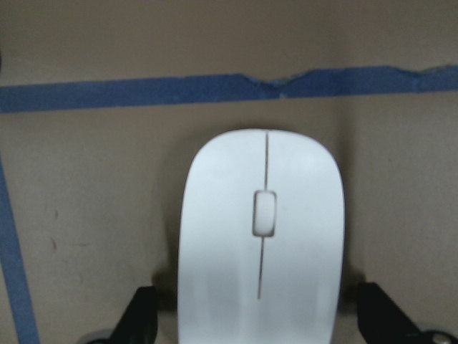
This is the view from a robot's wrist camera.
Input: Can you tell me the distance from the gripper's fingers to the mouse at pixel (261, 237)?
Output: approx 44 millimeters
